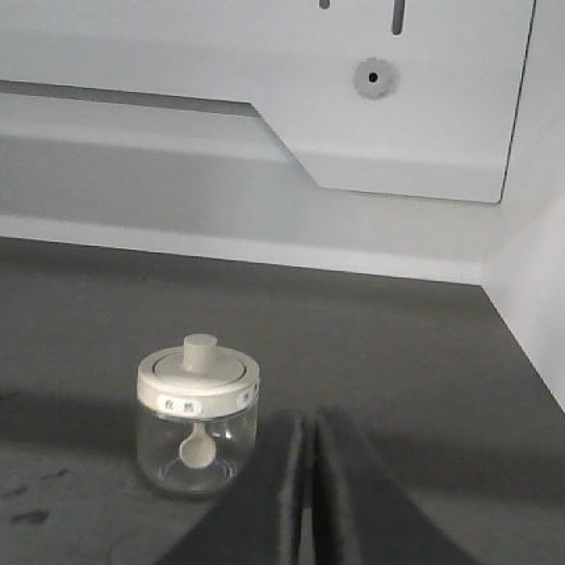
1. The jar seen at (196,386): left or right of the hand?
left
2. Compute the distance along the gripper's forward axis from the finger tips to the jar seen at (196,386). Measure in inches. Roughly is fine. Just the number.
10
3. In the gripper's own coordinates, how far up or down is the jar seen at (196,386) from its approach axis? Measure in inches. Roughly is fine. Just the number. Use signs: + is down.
5
